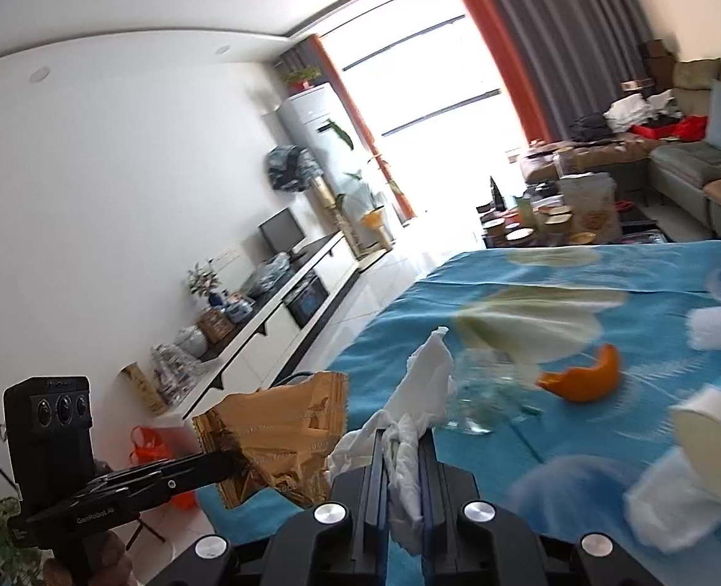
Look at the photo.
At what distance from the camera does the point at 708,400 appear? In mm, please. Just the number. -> 104
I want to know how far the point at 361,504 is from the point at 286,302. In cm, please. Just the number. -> 230.1
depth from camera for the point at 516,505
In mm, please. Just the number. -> 168
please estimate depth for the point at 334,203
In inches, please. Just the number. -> 131.9
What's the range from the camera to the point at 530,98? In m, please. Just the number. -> 2.903
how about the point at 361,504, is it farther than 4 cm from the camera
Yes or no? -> Yes.
